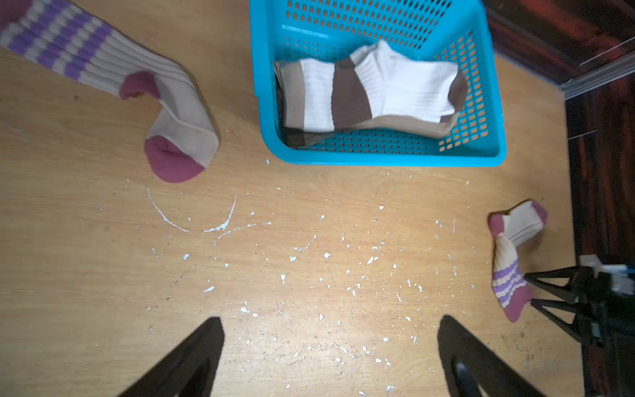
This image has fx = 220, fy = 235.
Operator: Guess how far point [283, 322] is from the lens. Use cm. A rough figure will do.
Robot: 29 cm
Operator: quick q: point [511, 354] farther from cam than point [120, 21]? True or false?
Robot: true
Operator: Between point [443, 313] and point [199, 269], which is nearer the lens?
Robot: point [199, 269]
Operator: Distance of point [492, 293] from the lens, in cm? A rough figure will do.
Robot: 43 cm
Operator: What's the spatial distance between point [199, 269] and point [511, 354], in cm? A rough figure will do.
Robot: 58 cm
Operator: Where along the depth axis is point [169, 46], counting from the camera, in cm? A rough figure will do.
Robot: 28 cm
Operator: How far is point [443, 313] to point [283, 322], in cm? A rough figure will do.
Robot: 28 cm
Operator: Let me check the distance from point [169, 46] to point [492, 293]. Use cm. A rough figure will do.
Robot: 65 cm
